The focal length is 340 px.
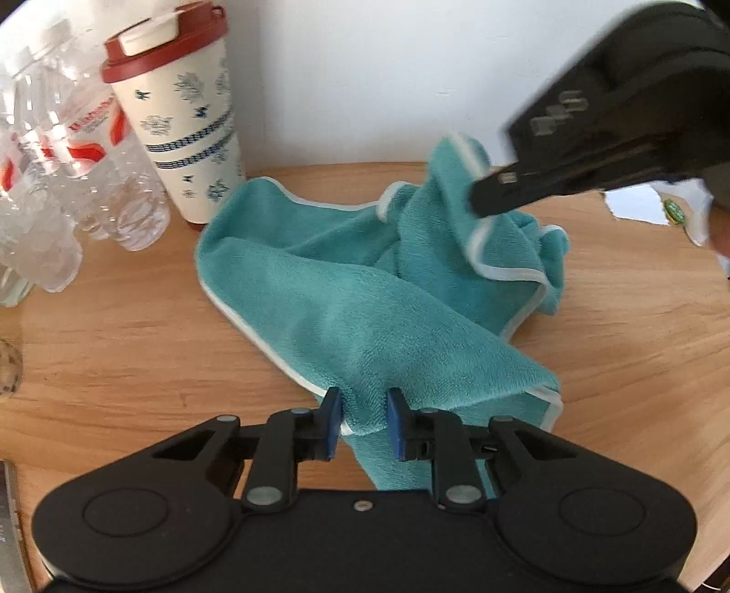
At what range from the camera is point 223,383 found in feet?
0.704

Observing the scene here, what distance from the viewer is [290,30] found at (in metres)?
0.185

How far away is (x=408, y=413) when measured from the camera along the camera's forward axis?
109 mm

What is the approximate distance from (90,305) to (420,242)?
0.286 meters

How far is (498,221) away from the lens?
0.650ft

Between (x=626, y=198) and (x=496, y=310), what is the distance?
29.5 cm

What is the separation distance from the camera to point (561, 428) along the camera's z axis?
0.676ft

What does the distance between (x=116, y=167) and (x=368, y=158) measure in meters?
0.228

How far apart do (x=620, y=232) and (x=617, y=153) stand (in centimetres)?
31.1

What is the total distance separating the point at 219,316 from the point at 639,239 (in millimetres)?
431

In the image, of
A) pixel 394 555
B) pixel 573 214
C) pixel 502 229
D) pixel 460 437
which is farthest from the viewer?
pixel 573 214

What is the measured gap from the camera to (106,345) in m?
0.220

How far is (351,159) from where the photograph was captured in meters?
0.308

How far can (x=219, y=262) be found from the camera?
0.233m

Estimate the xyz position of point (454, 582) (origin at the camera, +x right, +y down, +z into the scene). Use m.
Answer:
(0.013, 0.040, 0.038)

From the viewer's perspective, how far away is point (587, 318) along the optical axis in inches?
9.61

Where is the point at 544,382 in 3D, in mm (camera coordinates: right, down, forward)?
(93, 37, 160)

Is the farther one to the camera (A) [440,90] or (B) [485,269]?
(A) [440,90]

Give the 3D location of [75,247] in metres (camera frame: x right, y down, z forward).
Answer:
(-0.290, -0.064, 0.244)

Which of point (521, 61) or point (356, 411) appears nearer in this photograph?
point (356, 411)

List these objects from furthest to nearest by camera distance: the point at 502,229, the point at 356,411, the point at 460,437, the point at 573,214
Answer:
1. the point at 573,214
2. the point at 502,229
3. the point at 356,411
4. the point at 460,437

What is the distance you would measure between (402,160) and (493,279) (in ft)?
0.615

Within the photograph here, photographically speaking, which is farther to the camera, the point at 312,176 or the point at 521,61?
the point at 312,176
